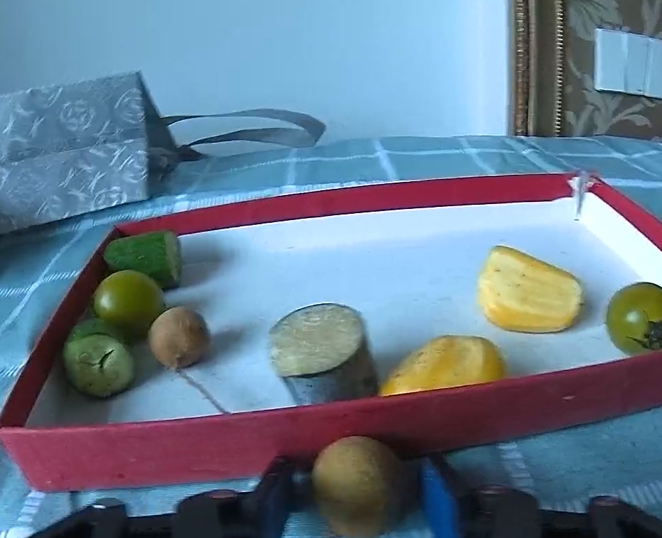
Looking from the camera, how much further away is the surface at [237, 128] than the surface at [287, 534]?
[A] 39.4 centimeters
[B] 107.0 centimeters
[C] 64.9 centimeters

A

Looking from the camera, how much further away is the surface at [648, 5] than the surface at [12, 160]?
[A] 10.1 centimeters
[B] 16.3 centimeters

B

Looking from the camera, how much further away is the surface at [96, 397] than the surface at [312, 380]?
[A] 3.4 centimeters
[B] 2.1 centimeters

A

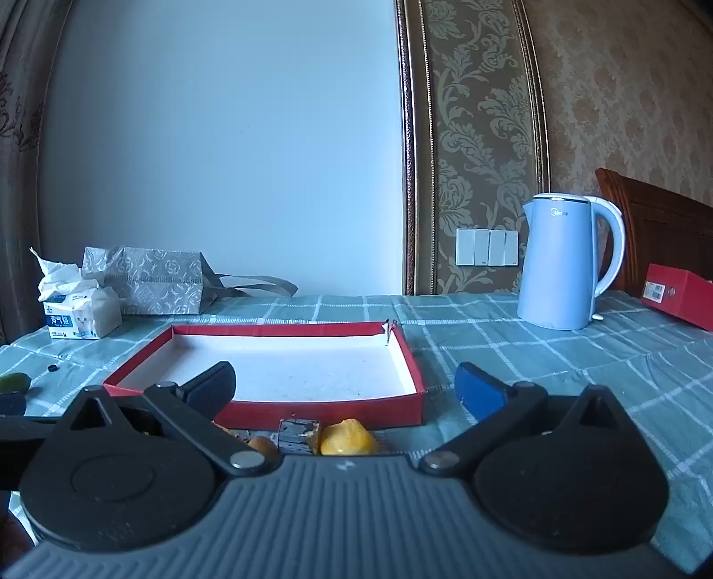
Looking from the camera, how much further away is the surface at [375, 93] than the surface at [363, 402]?
[A] 100.3 centimeters
[B] 50.5 centimeters

B

Looking from the camera, how much further away is the surface at [249, 130] than the surface at [433, 397]?
[A] 32.8 centimeters
[B] 47.2 centimeters

B

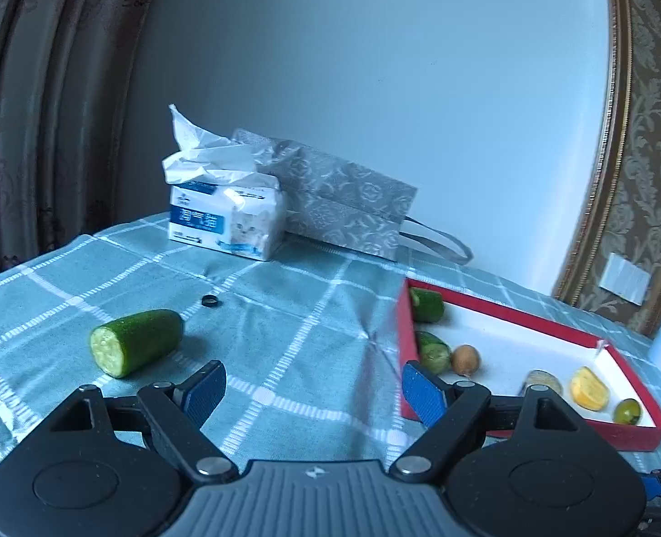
Looking from the camera, how much further away is the surface at [202, 18] than the surface at [428, 454]?
[A] 64.5 centimeters
[B] 110.9 centimeters

A

